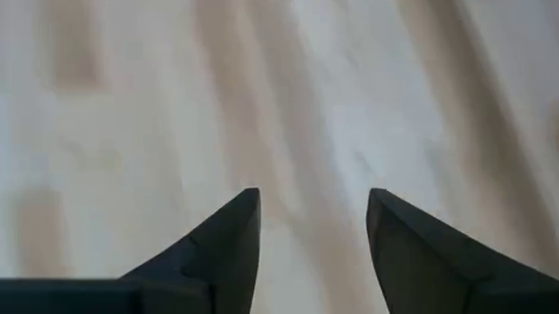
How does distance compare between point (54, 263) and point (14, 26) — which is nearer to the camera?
point (54, 263)

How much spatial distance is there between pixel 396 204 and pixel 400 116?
9.04 inches

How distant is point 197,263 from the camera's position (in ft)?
0.210

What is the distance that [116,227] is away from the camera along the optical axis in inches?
11.62

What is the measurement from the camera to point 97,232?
29.5cm

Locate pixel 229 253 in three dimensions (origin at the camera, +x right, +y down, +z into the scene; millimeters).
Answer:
(-9, 17, 68)

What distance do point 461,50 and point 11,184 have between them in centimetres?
39.0

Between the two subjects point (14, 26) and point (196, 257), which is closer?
point (196, 257)

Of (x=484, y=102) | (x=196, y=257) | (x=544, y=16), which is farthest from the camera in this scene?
(x=484, y=102)

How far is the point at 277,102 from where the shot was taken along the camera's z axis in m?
0.311

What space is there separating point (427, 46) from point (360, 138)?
10.2 centimetres

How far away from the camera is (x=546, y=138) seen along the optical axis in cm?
25.5

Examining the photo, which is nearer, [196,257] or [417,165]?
[196,257]

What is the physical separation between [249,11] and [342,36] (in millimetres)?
86

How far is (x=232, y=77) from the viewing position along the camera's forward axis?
1.037 feet

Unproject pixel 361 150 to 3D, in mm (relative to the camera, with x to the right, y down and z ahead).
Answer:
(66, -5, 302)

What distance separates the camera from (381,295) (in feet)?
0.925

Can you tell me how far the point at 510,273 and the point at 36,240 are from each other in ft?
1.080

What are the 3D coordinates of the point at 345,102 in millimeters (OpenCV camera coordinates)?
(55, -45, 310)

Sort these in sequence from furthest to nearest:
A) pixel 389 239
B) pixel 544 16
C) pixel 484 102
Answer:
pixel 484 102 → pixel 544 16 → pixel 389 239

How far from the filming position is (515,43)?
0.877ft

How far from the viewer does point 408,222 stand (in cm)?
8.1

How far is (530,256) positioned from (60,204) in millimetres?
367
